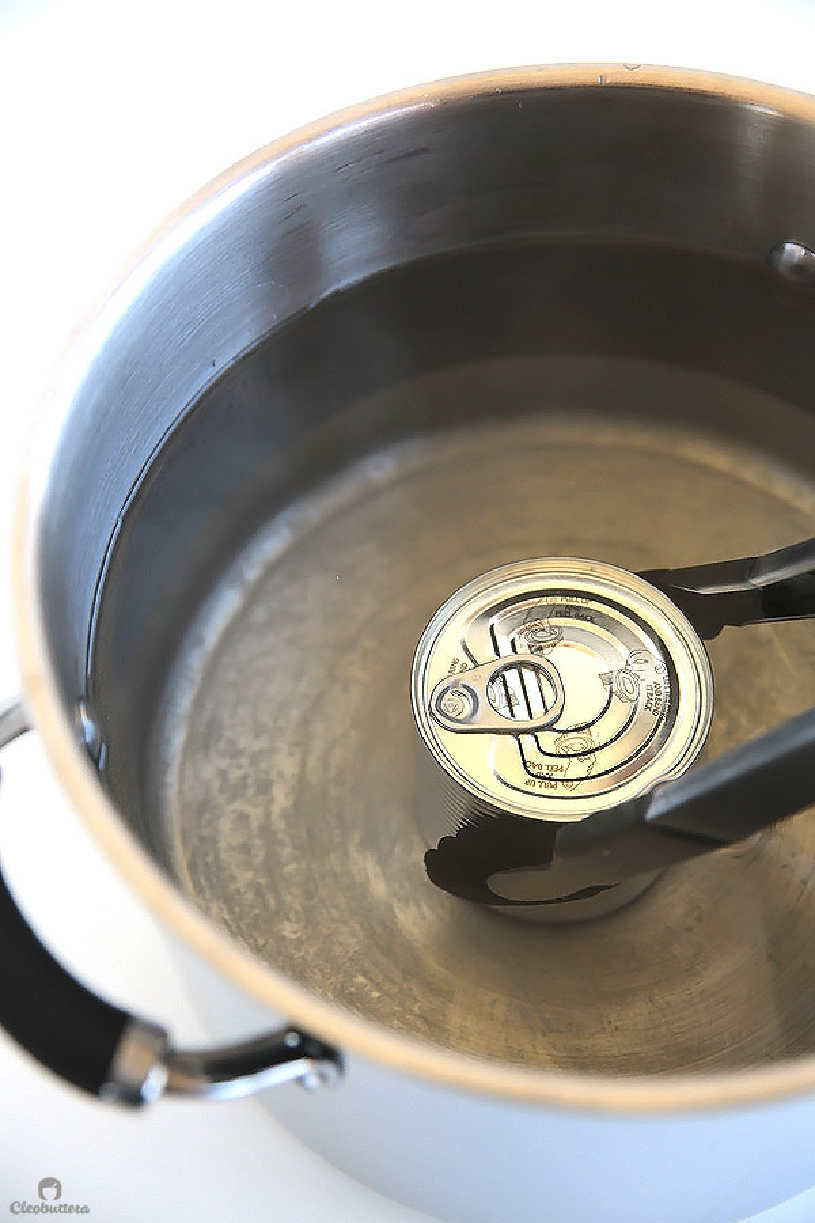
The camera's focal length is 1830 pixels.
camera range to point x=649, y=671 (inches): 18.3
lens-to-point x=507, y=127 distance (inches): 18.5
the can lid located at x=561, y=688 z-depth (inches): 18.0
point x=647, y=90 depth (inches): 18.2
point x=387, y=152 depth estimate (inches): 18.3
